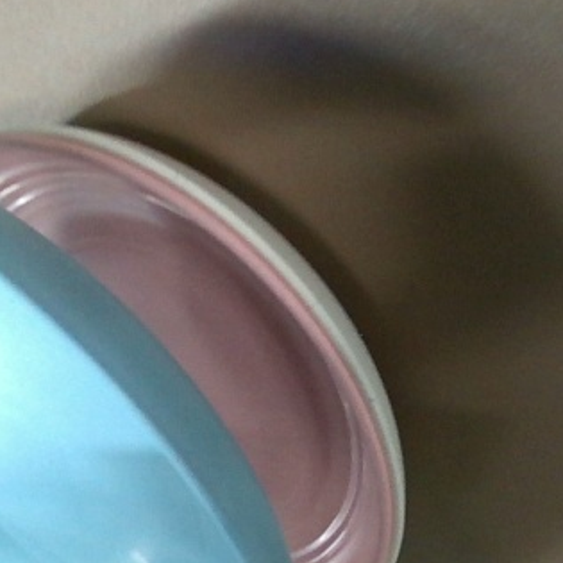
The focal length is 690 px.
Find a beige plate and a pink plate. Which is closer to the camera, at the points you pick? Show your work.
Beige plate: pixel (367, 404), depth ≈ 16.7 cm
Pink plate: pixel (238, 378), depth ≈ 20.1 cm
Comparison: 16.7 < 20.1
Closer: beige plate
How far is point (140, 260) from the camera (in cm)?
19.3
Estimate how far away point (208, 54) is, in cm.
17.8
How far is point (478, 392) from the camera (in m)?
0.199
